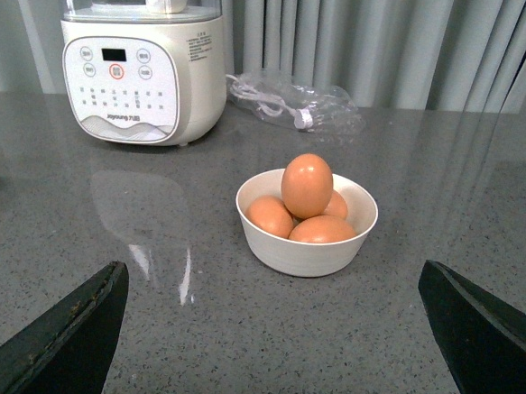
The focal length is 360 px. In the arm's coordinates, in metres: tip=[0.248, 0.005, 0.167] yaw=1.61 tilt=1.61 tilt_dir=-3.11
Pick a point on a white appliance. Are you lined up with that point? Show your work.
White appliance: at (143, 70)
Going straight down, the gripper lands: below the picture
Error right in the picture ~ -0.120 m
Error up in the picture ~ 0.364 m
Picture right, in the arm's axes = (cos(yaw), sin(yaw)) = (cos(1.61), sin(1.61)) = (-0.039, 0.999)
Picture up, in the arm's axes = (-sin(yaw), cos(yaw)) = (-0.999, -0.039)
Move = error right * picture right + error up * picture up = -0.120 * (-0.039, 0.999) + 0.364 * (-0.999, -0.039) = (-0.359, -0.134) m
New position = tip + move = (0.248, 0.005) + (-0.359, -0.134) = (-0.111, -0.129) m
Length of the move = sqrt((-0.359)**2 + (-0.134)**2) = 0.383 m
Lined up (within 0.02 m)? 0.383 >= 0.02, so no
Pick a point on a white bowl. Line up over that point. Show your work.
White bowl: at (296, 257)
Going straight down, the gripper lands: below the picture
Error right in the picture ~ 0.034 m
Error up in the picture ~ 0.139 m
Picture right, in the arm's axes = (cos(yaw), sin(yaw)) = (cos(1.61), sin(1.61)) = (-0.039, 0.999)
Picture up, in the arm's axes = (-sin(yaw), cos(yaw)) = (-0.999, -0.039)
Move = error right * picture right + error up * picture up = 0.034 * (-0.039, 0.999) + 0.139 * (-0.999, -0.039) = (-0.140, 0.029) m
New position = tip + move = (0.248, 0.005) + (-0.140, 0.029) = (0.108, 0.034) m
Length of the move = sqrt((-0.140)**2 + 0.029**2) = 0.143 m
Lined up before the move (within 0.02 m)? 0.143 >= 0.02, so no
